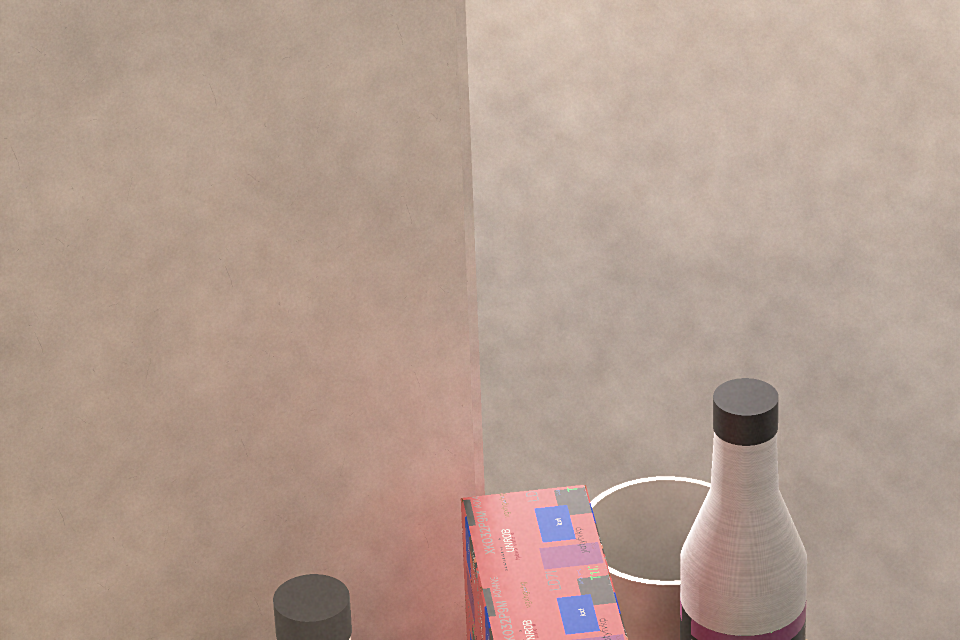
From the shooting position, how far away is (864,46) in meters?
1.89

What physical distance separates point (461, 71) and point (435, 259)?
9.2 cm

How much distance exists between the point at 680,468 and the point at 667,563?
1.228 feet

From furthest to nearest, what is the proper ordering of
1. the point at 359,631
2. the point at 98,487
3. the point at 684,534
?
the point at 684,534 → the point at 359,631 → the point at 98,487

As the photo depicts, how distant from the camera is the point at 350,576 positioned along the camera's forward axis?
1580 millimetres

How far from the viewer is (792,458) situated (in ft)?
6.79

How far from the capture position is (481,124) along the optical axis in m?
2.03

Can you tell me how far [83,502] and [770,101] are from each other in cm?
61.5

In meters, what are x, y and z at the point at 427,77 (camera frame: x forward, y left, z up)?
(1.464, 0.023, 0.106)

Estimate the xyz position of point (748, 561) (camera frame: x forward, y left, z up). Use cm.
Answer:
(155.6, -12.5, -11.2)

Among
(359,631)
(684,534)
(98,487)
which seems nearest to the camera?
(98,487)

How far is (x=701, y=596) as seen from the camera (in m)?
1.57

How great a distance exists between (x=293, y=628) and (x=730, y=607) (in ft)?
1.07

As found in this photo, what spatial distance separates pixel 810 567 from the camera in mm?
2111

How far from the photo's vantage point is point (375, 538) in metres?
1.58

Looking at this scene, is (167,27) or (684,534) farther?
(684,534)

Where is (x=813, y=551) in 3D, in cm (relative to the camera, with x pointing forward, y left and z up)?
(210.3, -20.9, -14.5)

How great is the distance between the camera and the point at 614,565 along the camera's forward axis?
5.669 ft

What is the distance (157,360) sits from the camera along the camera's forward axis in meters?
1.46

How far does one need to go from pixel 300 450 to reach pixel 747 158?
52.4cm

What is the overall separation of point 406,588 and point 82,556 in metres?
0.19

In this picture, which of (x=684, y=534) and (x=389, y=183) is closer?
(x=389, y=183)
